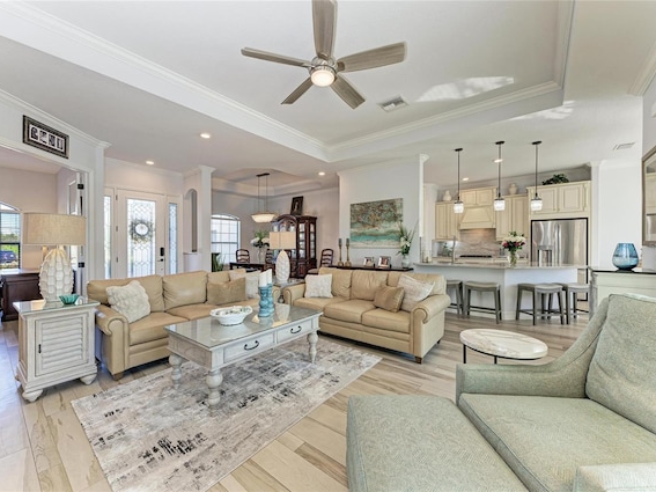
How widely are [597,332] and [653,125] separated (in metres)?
2.43

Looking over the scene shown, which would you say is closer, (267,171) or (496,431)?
(496,431)

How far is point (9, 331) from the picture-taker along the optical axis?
12.9 ft

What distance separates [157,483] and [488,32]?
3.95 m

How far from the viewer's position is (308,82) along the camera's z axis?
2525 millimetres

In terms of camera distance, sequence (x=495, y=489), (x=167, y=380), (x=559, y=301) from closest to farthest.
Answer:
(x=495, y=489) → (x=167, y=380) → (x=559, y=301)

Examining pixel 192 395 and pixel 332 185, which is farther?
pixel 332 185

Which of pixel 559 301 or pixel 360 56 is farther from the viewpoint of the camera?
pixel 559 301

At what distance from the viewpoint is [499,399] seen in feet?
4.88

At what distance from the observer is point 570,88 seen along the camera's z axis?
2.96 meters

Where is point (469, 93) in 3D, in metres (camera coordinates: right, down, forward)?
(1.70, -1.85, 3.56)

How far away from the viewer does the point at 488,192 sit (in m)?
6.99

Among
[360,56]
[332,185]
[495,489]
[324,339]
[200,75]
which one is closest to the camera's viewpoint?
[495,489]

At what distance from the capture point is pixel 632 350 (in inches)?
52.3

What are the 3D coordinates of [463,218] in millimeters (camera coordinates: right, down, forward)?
(3327, -688, 7263)

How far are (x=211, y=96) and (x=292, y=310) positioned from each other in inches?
107

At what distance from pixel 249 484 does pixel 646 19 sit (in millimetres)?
3746

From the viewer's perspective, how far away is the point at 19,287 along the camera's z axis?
4.54 metres

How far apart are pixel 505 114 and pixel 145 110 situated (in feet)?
14.4

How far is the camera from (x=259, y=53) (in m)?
2.11

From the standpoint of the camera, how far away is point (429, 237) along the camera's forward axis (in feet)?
26.2

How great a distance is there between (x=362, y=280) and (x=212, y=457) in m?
2.80

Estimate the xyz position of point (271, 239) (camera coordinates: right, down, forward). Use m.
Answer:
(-0.88, -0.11, 4.40)
